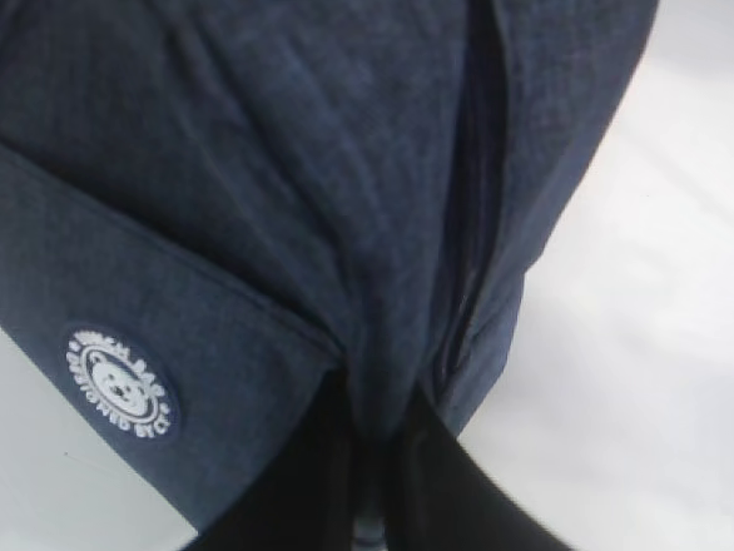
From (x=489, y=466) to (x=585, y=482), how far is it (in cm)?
3.8

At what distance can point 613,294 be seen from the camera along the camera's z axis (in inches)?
11.49

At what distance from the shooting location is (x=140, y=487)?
0.734 ft

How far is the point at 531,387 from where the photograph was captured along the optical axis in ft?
0.861

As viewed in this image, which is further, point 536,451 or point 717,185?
point 717,185

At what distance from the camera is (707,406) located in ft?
0.877

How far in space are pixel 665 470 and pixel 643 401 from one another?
0.092 ft

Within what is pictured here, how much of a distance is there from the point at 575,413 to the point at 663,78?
23.6 cm

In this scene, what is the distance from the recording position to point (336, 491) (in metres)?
0.079

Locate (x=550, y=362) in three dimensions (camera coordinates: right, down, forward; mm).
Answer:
(79, 37, 270)

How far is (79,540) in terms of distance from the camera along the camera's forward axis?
21.3 centimetres

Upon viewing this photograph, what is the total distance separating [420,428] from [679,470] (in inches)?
7.95

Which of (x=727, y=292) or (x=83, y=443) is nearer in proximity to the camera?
(x=83, y=443)

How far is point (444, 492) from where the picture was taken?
3.08 inches

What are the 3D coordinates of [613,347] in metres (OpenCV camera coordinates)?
(0.109, 0.032, 0.277)

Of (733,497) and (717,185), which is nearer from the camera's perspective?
(733,497)

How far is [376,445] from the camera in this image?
0.101 metres

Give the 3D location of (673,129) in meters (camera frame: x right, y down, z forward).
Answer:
(0.176, -0.084, 0.357)

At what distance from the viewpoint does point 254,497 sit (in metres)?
0.077

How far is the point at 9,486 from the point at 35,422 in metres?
0.023

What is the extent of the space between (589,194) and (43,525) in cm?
28.2
